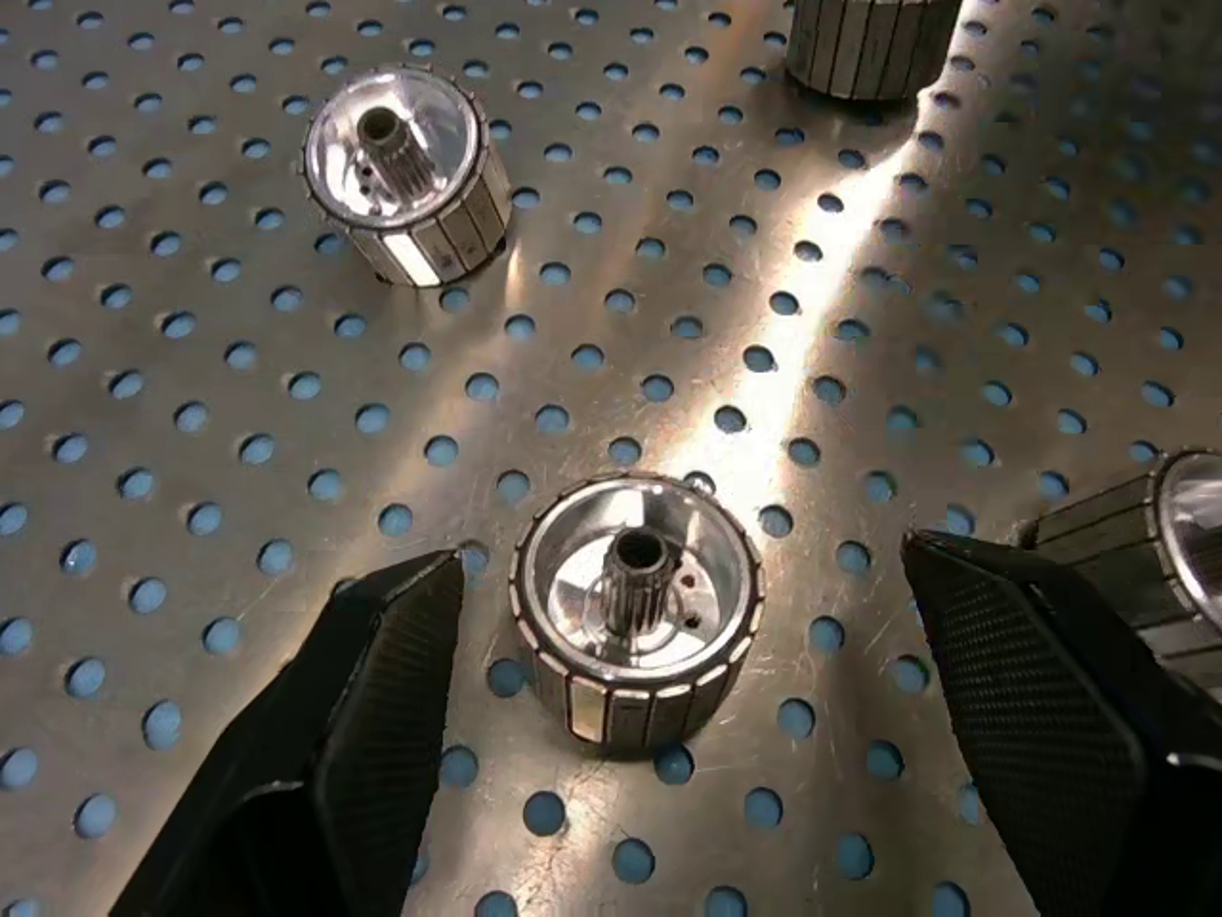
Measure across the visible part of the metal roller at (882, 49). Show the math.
Actual size ≈ 3.5 cm
Opposite edges: (789, 49), (946, 49)
Apparent size = 946 − 789 = 157 px
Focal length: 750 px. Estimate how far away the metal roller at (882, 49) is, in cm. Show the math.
Distance from the camera = focal length × actual size / apparent size = 750 × 3.5 / 157 = 16.7 cm
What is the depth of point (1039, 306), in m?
0.151
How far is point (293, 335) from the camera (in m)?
0.143
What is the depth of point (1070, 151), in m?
0.173
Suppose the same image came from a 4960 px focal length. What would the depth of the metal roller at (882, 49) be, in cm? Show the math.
Distance from the camera = focal length × actual size / apparent size = 4960 × 3.5 / 157 = 110.6 cm
